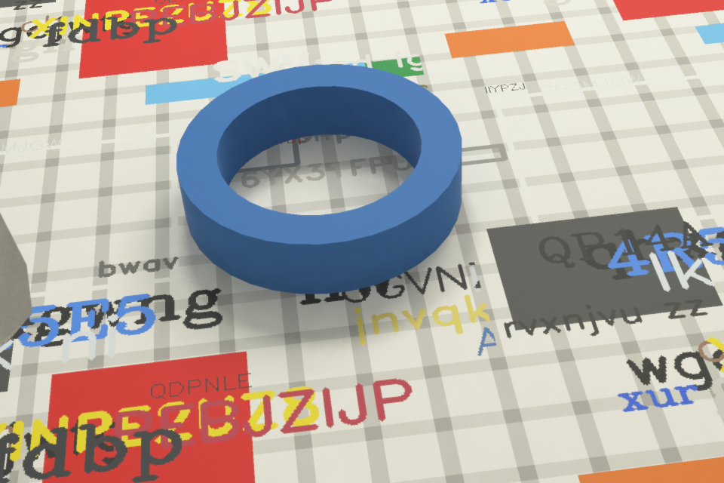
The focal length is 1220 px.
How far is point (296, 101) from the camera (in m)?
0.48
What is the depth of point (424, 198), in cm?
42.9
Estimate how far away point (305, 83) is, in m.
0.48
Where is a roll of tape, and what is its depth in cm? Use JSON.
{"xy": [324, 239], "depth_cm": 41.6}
